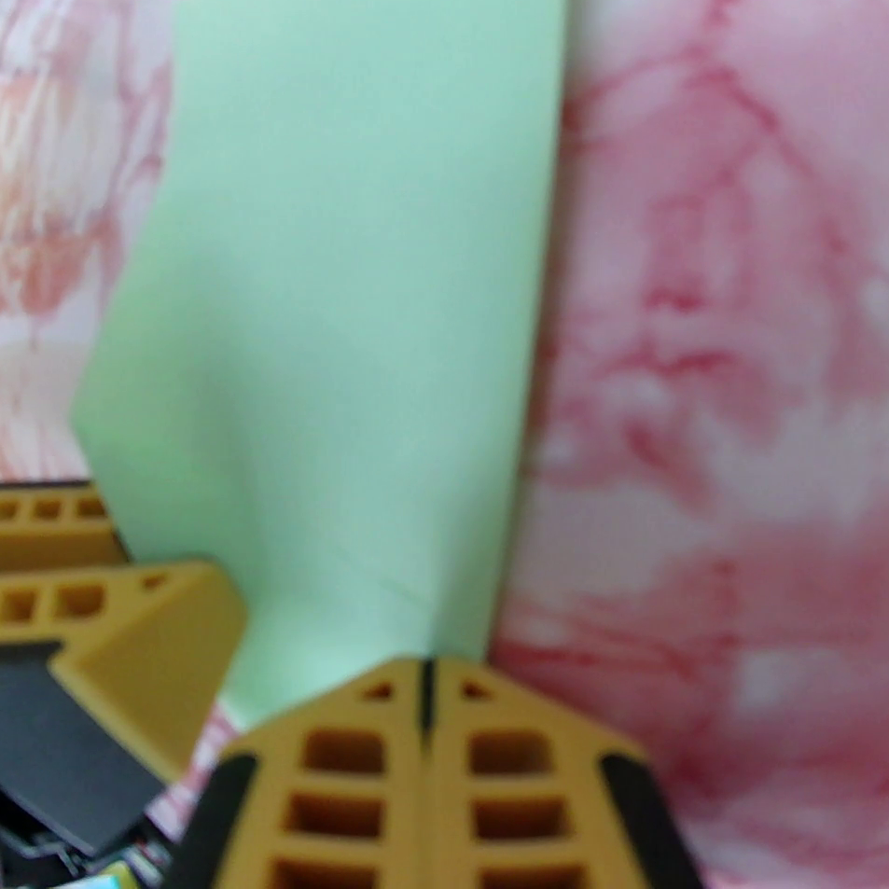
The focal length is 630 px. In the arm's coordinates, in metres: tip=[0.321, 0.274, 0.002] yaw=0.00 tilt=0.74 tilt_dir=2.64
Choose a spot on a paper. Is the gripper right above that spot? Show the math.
Paper: pixel (340, 262)
Spot straight below the gripper: (464, 689)
Offset right in the picture ≈ -0.016 m
Offset up in the picture ≈ 0.067 m
Picture right, in the arm's axes = (cos(yaw), sin(yaw)) = (cos(0.00), sin(0.00)) = (1.000, 0.000)
Picture up, in the arm's axes = (-sin(yaw), cos(yaw)) = (0.000, 1.000)
Move = offset right × picture right + offset up × picture up = -0.016 × (1.000, 0.000) + 0.067 × (0.000, 1.000) = (-0.016, 0.067) m
Goal = tip + move = (0.321, 0.274) + (-0.016, 0.067) = (0.305, 0.341) m
Length of the move = √((-0.016)² + 0.067²) = 0.069 m
Lined up (within 0.02 m)? 0.069 ≥ 0.02, so no
